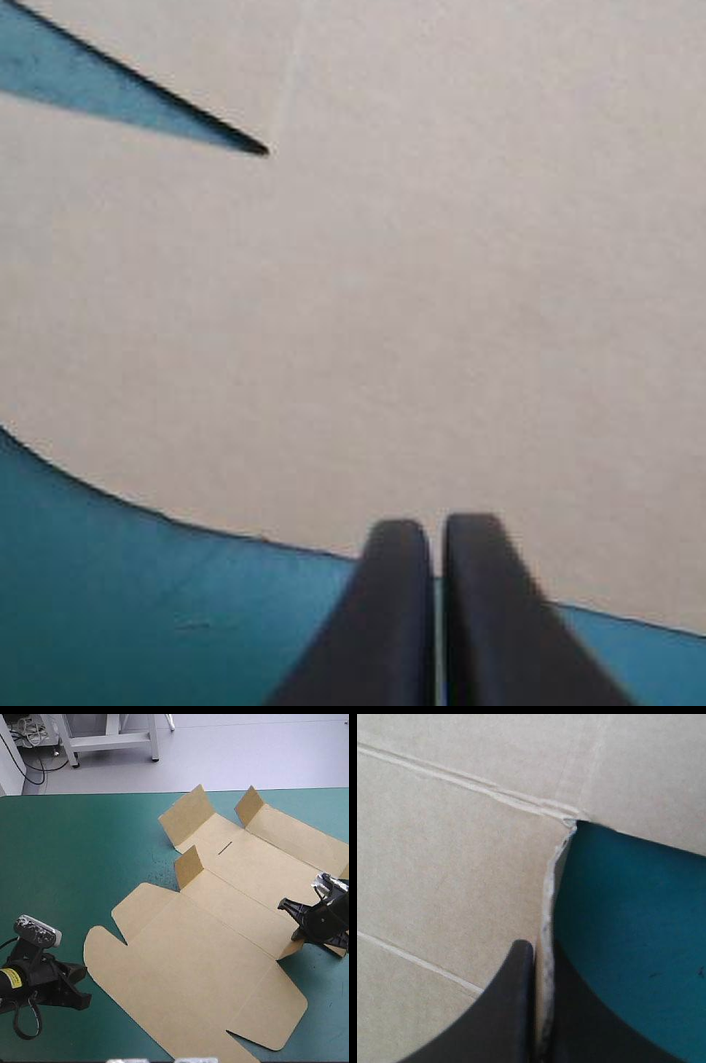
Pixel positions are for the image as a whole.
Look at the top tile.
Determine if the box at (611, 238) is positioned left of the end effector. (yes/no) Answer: No.
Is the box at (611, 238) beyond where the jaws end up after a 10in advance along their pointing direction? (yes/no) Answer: No.
